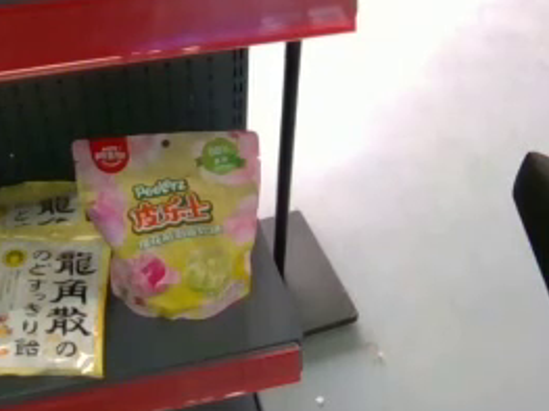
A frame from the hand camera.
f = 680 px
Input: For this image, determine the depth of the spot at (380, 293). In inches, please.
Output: Roughly 60.5in from the viewpoint.
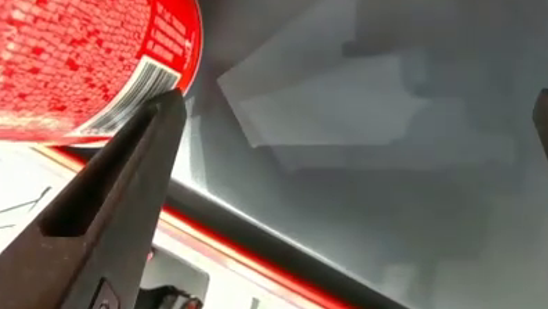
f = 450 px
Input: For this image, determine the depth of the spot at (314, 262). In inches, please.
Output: Roughly 5.7in from the viewpoint.
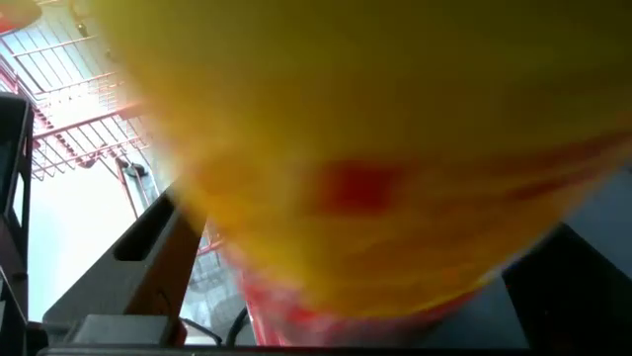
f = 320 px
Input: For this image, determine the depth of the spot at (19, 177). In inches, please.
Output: Roughly 14.9in from the viewpoint.
